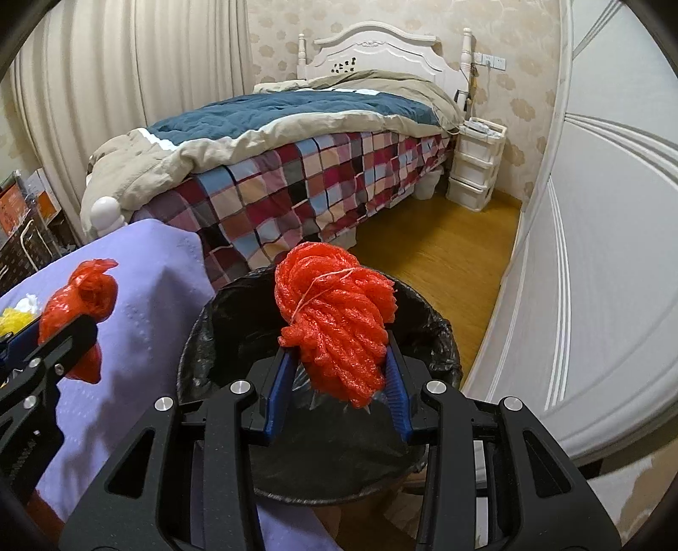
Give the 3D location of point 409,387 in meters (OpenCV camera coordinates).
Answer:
(0.022, 0.036, 0.076)

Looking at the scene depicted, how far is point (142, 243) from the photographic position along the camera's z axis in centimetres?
24.6

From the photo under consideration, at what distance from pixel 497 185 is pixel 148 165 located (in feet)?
6.500

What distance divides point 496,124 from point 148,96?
94.88 inches

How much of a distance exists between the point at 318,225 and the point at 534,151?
1.615 meters

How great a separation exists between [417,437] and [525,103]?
6.437ft

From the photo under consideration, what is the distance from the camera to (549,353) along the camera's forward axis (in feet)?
0.781

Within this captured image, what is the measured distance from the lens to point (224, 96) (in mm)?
1689

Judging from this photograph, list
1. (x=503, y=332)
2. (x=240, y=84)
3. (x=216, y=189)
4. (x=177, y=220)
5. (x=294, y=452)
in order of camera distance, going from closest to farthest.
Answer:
(x=294, y=452) < (x=177, y=220) < (x=216, y=189) < (x=503, y=332) < (x=240, y=84)

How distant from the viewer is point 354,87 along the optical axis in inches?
53.91

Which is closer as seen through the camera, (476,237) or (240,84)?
(476,237)

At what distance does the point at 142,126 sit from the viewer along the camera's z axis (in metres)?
1.225

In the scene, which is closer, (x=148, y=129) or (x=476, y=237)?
(x=148, y=129)

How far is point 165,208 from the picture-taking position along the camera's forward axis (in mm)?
392

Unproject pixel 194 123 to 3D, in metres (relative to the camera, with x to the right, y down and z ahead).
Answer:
(-0.533, -0.551, 0.731)

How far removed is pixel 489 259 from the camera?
3.836 feet

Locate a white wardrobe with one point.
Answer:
[593, 254]

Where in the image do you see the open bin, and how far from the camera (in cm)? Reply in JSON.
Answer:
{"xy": [220, 314], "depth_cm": 27.2}

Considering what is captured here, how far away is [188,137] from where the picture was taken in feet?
1.634
